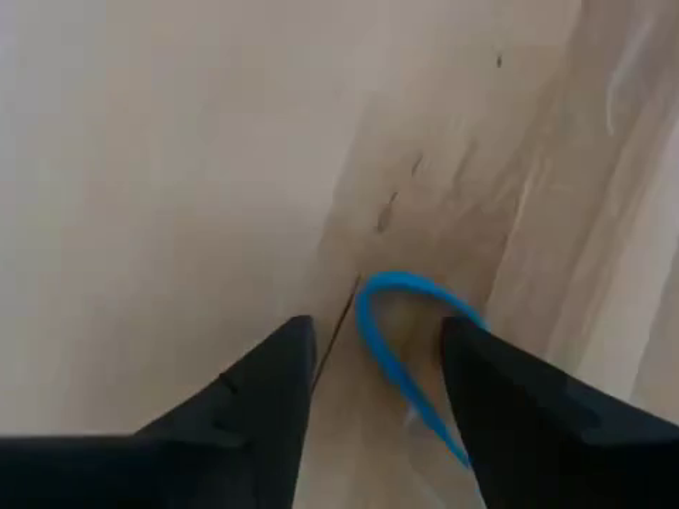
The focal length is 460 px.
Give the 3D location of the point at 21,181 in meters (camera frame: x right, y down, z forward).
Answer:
(-0.062, -0.014, 0.088)

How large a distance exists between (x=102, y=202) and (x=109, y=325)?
24 mm

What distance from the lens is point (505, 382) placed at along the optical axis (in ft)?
0.243

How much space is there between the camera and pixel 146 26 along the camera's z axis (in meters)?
0.089

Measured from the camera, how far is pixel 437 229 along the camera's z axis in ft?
0.314

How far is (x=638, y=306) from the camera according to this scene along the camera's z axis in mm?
101

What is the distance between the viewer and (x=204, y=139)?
9.1 cm

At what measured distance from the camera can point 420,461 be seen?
0.097m

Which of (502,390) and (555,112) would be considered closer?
(502,390)

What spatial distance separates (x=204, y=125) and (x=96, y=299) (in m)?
0.040

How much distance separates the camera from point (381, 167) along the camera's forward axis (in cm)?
9.4

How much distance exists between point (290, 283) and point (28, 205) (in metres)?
0.053

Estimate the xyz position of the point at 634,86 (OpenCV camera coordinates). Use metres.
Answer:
(0.064, -0.036, 0.099)

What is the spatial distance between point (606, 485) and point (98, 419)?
0.088 m

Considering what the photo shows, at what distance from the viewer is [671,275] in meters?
0.101

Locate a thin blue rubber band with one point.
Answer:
(406, 340)
